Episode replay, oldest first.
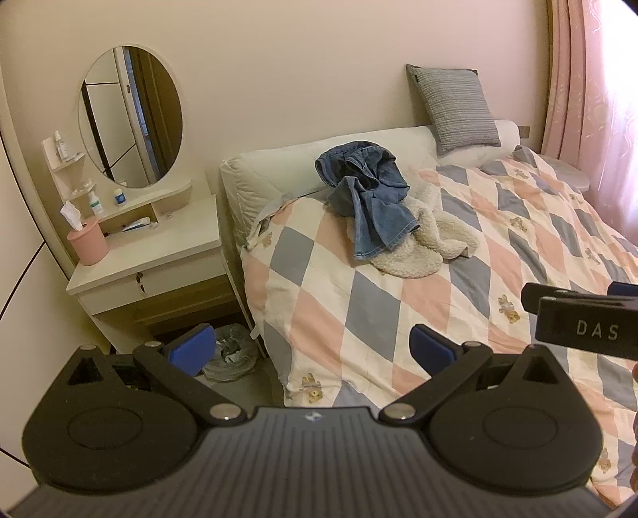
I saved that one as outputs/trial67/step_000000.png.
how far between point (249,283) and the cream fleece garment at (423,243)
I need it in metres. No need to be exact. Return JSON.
{"result_m": 0.49}

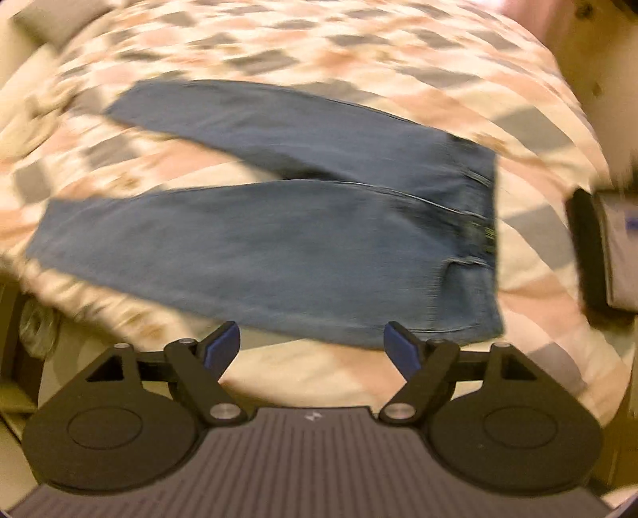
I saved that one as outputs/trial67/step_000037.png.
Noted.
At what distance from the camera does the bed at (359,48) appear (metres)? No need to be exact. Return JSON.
{"result_m": 0.64}

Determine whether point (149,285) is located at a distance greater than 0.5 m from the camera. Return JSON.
{"result": false}

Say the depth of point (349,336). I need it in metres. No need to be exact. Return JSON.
{"result_m": 0.35}

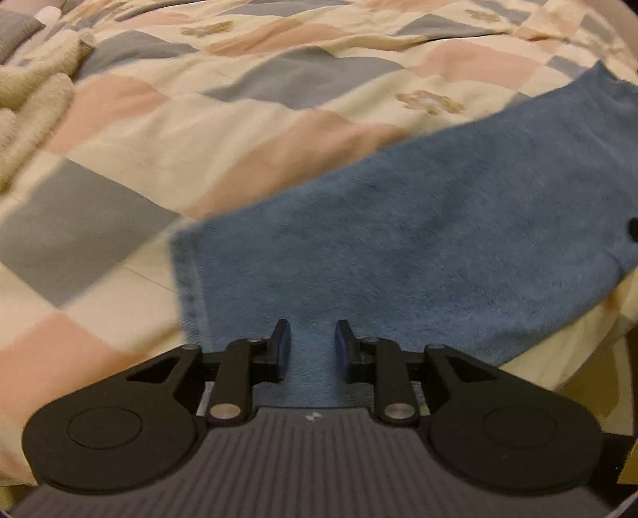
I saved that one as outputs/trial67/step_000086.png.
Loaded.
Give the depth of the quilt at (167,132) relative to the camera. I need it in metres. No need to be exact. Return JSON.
{"result_m": 0.23}

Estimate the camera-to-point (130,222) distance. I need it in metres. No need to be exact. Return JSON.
{"result_m": 0.21}

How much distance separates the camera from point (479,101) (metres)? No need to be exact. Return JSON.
{"result_m": 0.25}

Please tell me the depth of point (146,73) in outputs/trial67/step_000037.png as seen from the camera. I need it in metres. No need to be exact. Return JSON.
{"result_m": 0.67}

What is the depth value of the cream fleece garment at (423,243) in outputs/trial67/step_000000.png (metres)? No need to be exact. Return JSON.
{"result_m": 0.71}

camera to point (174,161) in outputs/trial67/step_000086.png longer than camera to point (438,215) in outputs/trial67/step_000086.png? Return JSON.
{"result": true}

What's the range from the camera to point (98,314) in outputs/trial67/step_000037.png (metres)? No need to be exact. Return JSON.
{"result_m": 0.40}

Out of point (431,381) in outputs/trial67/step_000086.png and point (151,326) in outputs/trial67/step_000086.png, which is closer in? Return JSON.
{"result": "point (431,381) in outputs/trial67/step_000086.png"}

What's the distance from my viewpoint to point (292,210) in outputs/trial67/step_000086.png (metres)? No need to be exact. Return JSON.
{"result_m": 0.20}

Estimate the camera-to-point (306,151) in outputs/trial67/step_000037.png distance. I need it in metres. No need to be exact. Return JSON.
{"result_m": 0.48}

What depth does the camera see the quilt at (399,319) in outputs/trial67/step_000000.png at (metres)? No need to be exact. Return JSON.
{"result_m": 0.62}

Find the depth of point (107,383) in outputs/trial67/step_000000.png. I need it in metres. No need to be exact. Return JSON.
{"result_m": 0.06}

